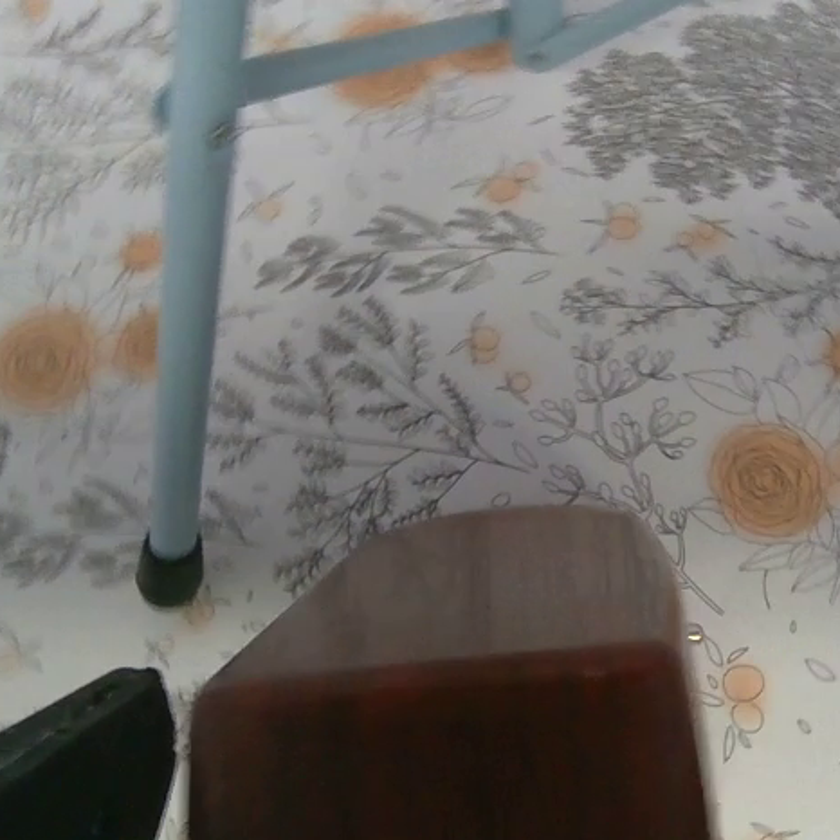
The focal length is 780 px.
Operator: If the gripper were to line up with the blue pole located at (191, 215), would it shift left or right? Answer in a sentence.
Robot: The blue pole located at (191, 215) is positioned to the gripper's left.
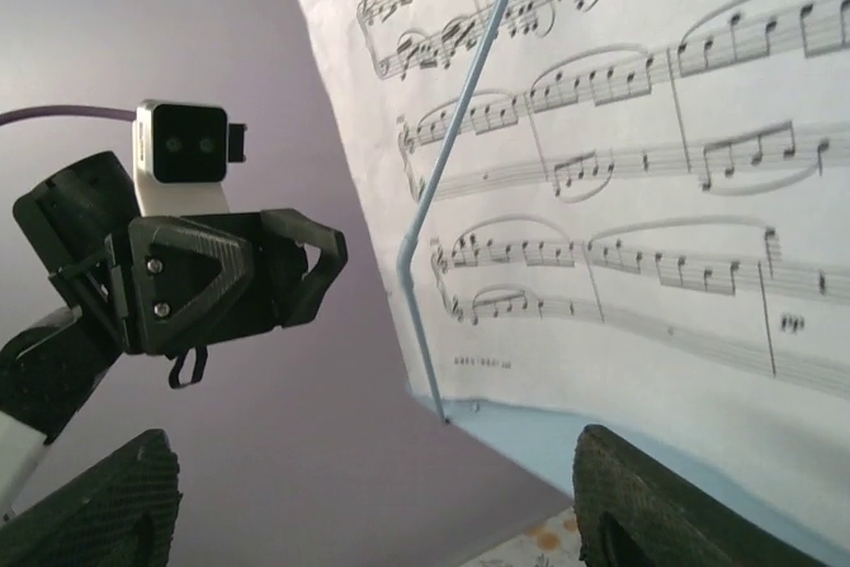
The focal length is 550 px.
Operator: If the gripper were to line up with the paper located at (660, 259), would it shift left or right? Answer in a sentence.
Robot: The paper located at (660, 259) is positioned to the gripper's right.
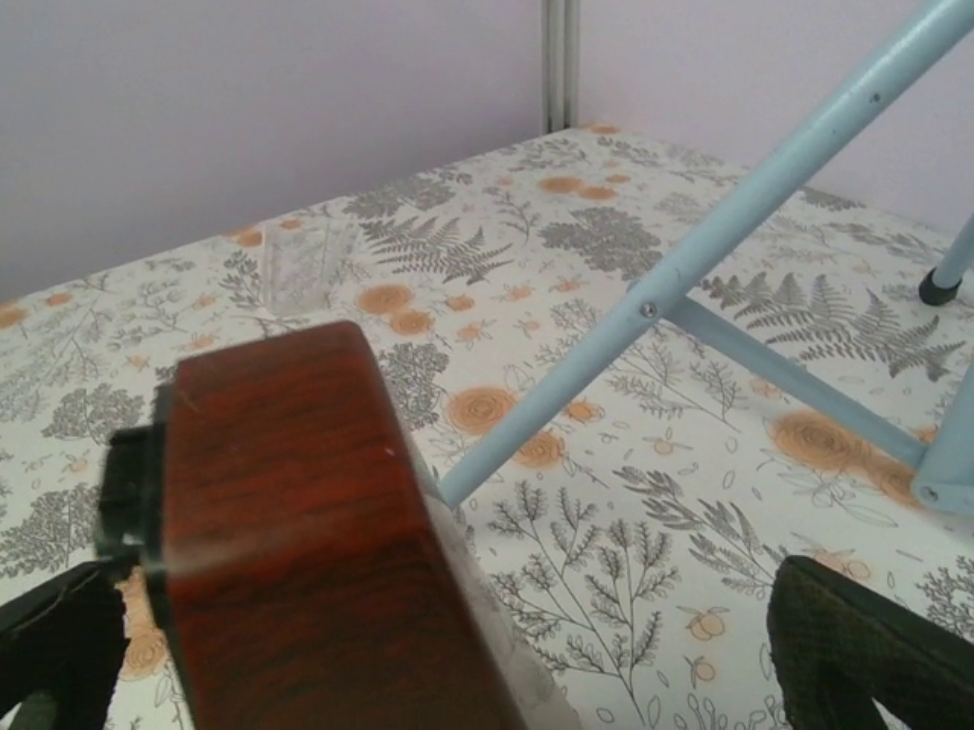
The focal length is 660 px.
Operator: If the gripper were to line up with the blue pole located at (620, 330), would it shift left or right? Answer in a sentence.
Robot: The blue pole located at (620, 330) is positioned to the gripper's right.
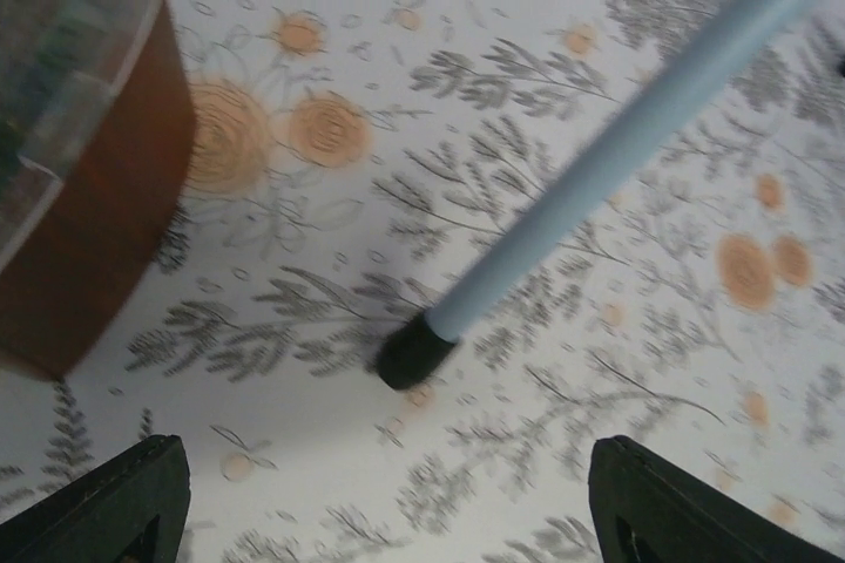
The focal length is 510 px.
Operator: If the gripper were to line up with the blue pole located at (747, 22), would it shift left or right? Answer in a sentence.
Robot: The blue pole located at (747, 22) is positioned to the gripper's right.
